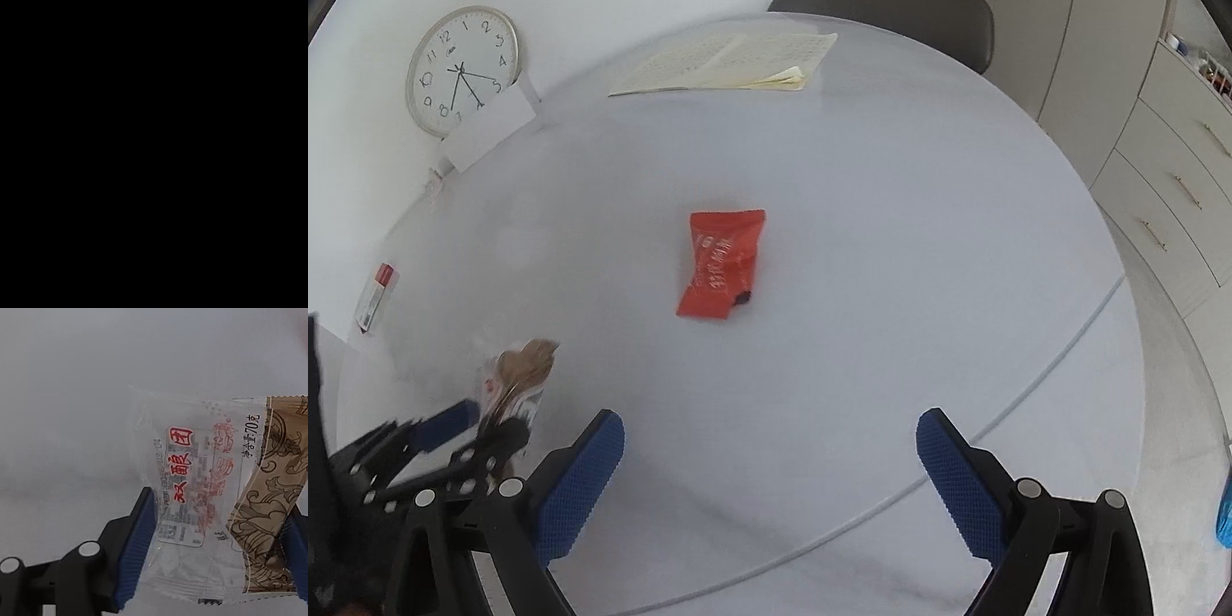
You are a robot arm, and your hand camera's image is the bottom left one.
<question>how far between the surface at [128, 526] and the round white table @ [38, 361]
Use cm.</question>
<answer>19.6 centimeters</answer>
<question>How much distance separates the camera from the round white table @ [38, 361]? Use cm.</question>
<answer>22.5 centimeters</answer>
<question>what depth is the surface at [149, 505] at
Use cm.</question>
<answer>11.1 centimeters</answer>
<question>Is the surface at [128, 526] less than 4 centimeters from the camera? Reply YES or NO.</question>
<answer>NO</answer>
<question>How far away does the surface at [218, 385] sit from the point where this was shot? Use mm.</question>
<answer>195 millimeters</answer>
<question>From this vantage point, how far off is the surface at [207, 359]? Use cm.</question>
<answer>20.3 centimeters</answer>
